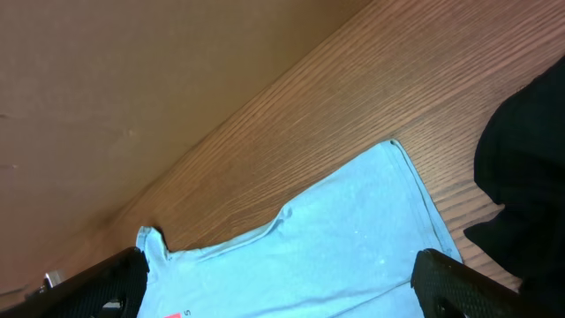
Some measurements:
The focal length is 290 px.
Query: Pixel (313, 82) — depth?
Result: 16.4 inches
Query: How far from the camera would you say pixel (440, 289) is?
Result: 3.2 inches
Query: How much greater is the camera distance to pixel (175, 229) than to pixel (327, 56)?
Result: 5.1 inches
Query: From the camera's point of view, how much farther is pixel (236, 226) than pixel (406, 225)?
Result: 5.3 inches
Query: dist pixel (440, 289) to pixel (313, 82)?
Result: 14.4 inches
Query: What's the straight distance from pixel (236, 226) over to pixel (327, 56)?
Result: 11.6 inches
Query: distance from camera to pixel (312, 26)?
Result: 14.9 inches
